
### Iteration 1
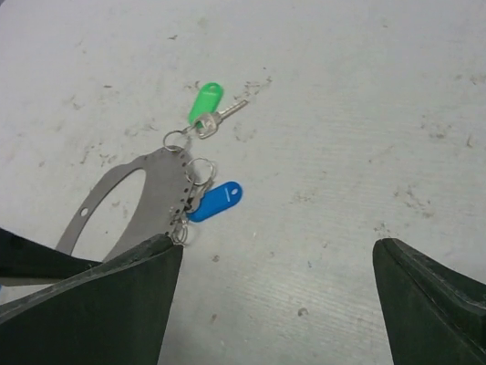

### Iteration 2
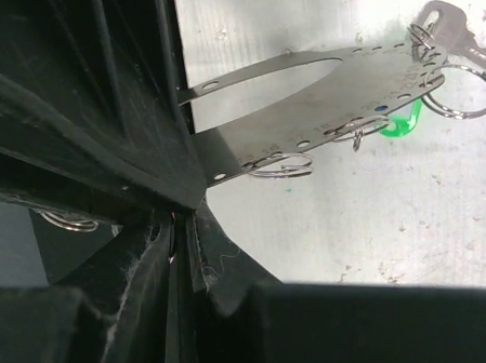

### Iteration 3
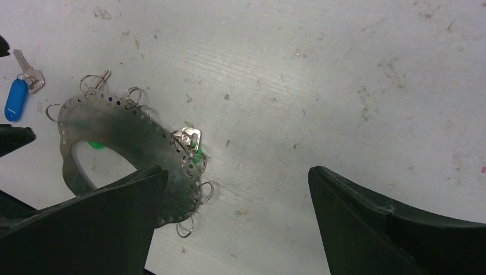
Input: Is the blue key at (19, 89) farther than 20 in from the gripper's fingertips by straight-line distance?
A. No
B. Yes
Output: A
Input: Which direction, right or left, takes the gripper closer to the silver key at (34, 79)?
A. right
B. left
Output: B
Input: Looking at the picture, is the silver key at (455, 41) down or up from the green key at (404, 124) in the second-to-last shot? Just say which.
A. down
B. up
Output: B
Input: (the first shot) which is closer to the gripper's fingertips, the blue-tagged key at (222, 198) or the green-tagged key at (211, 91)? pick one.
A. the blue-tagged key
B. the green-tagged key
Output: A
